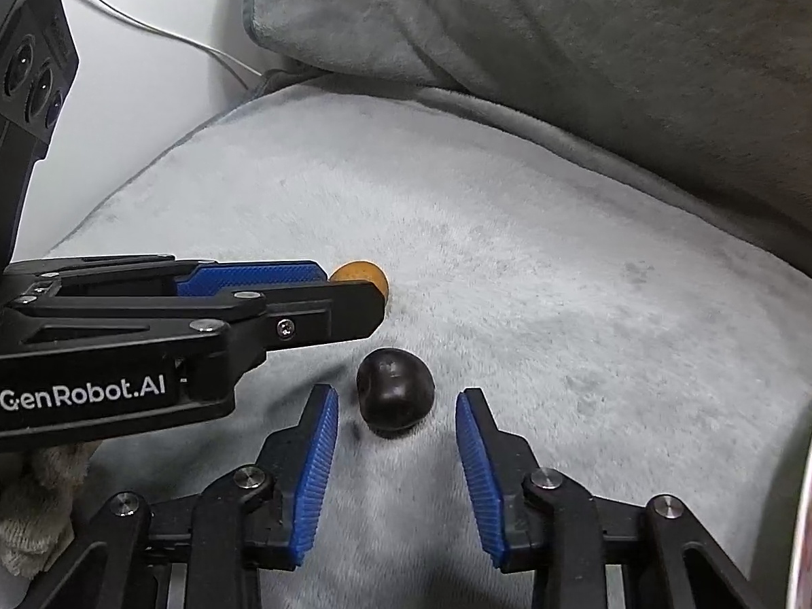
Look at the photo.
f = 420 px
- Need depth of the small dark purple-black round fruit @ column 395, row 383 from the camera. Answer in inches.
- 5.0 in
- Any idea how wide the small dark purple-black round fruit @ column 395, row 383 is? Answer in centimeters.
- 2.4 cm
